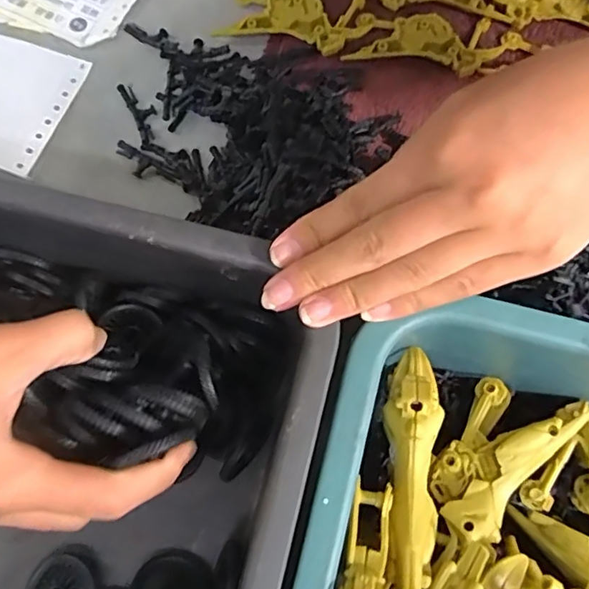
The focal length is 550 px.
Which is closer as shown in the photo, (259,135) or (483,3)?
(259,135)

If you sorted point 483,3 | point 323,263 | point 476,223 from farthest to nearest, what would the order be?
point 483,3 → point 323,263 → point 476,223

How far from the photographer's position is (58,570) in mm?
276

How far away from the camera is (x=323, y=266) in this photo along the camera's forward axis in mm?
217

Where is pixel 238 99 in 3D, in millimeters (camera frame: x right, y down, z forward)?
(-34, -119, 340)

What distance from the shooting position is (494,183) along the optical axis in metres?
0.185

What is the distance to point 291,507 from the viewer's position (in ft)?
0.671

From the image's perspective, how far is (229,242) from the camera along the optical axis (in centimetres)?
23.8

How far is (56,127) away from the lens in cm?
36.5

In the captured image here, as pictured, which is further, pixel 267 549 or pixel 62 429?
pixel 62 429

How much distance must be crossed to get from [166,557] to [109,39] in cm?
34.1

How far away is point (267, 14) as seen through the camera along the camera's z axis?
0.392 meters

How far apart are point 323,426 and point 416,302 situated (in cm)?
6.1

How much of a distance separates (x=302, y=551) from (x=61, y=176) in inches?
10.90

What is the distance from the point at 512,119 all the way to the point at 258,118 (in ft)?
0.549

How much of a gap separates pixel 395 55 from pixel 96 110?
20.7 centimetres

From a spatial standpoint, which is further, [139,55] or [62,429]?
[139,55]

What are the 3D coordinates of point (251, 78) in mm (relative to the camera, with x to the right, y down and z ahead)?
(-30, -150, 386)

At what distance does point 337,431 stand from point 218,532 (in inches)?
4.69

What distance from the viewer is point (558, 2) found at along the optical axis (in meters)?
0.403

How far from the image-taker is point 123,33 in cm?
39.3

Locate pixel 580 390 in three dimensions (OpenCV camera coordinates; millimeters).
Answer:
(144, 48, 280)

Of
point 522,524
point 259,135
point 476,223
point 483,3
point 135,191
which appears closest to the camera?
point 476,223
